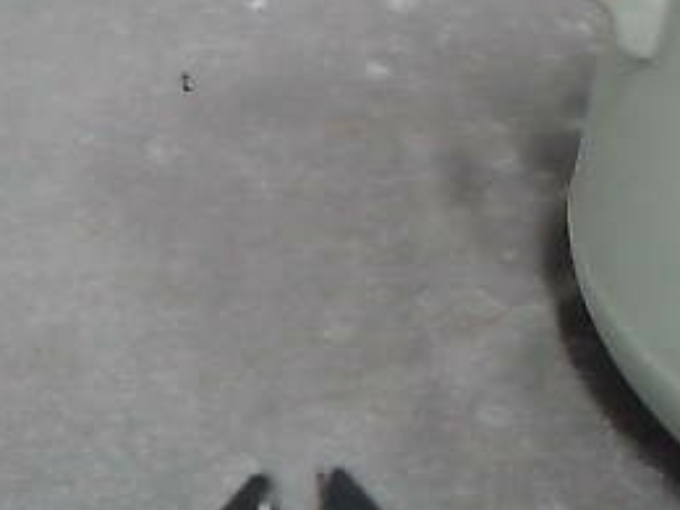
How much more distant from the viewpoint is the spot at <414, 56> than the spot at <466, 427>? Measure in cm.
Approximately 18.9cm.
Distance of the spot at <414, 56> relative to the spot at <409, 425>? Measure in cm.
Approximately 22.8cm.
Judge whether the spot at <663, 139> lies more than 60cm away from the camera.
No.
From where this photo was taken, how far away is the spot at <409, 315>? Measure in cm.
Approximately 34.9cm.
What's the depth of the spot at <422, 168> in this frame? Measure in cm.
Approximately 41.9cm.
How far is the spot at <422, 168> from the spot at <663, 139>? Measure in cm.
Approximately 16.2cm.
